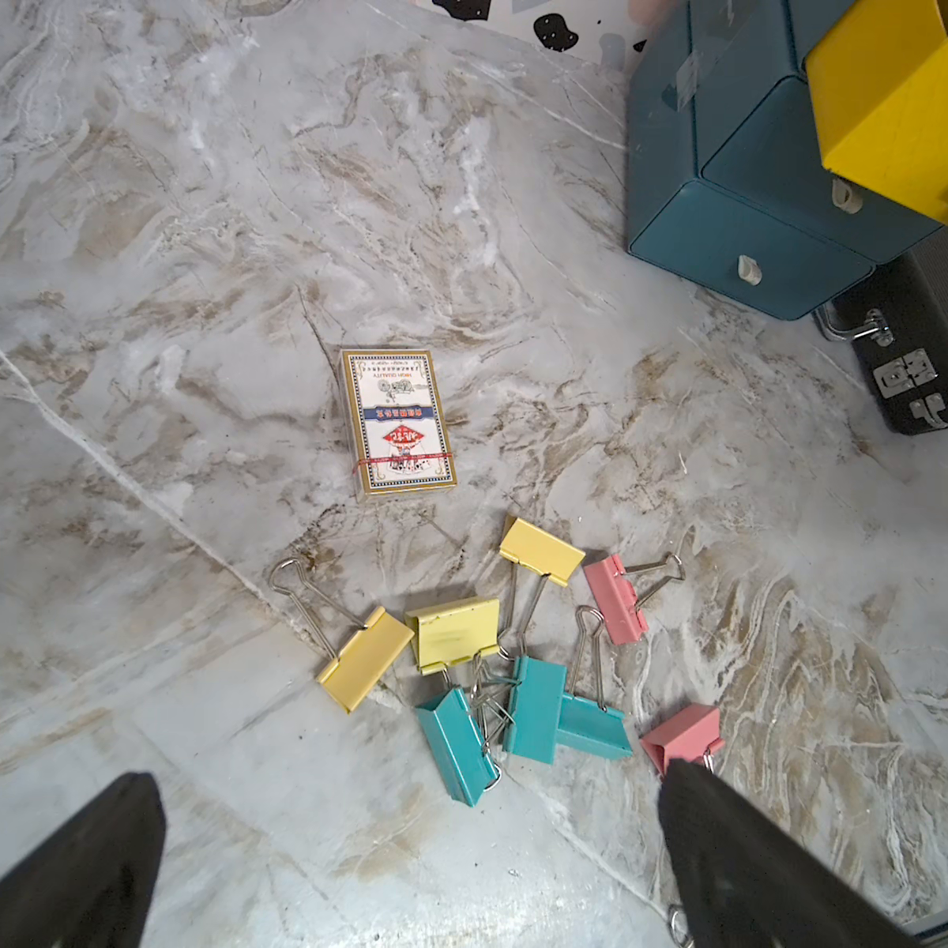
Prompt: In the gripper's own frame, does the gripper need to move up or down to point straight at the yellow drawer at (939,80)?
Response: Up

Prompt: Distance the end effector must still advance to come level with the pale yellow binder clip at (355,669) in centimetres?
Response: Around 14.9 centimeters

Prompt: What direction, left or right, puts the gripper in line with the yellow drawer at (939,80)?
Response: Right

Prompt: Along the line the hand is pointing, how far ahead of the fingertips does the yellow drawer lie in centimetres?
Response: Around 24.4 centimeters

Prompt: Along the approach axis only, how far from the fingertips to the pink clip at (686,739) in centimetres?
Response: Around 16.3 centimeters

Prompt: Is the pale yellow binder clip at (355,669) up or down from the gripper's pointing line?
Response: Down

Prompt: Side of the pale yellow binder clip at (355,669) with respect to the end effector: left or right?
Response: Left

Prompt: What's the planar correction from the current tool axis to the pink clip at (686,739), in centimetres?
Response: 16.8 centimeters right; 18.3 centimeters down

